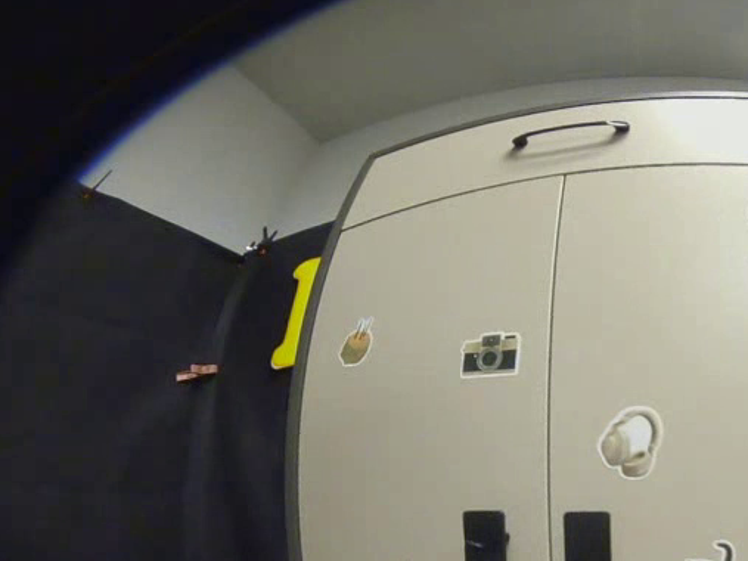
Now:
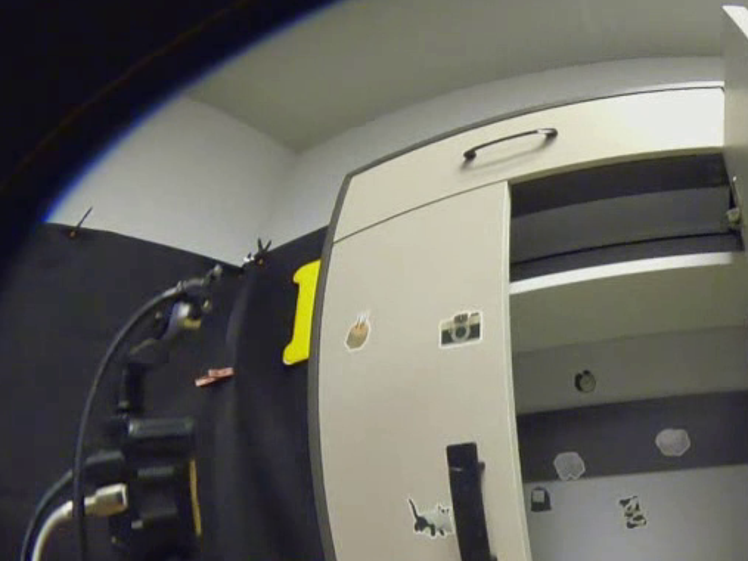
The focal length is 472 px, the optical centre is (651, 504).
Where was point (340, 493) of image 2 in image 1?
[326, 532]
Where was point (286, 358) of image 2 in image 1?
[274, 361]
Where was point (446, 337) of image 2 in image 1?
[470, 363]
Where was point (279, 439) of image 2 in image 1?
[267, 444]
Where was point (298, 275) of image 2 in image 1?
[299, 270]
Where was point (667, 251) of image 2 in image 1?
hidden
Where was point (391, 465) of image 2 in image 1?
[390, 510]
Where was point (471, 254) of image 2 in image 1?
[511, 261]
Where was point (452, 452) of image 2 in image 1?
[469, 509]
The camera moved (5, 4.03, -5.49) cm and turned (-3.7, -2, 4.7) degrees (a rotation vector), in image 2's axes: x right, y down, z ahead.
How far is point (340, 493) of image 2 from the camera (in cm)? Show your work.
In image 1: (326, 532)
Lens distortion: too large to triangulate
Estimated depth ≈ 40.9 cm
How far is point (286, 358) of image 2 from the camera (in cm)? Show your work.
In image 1: (274, 361)
Lens distortion: too large to triangulate
Estimated depth ≈ 79.6 cm
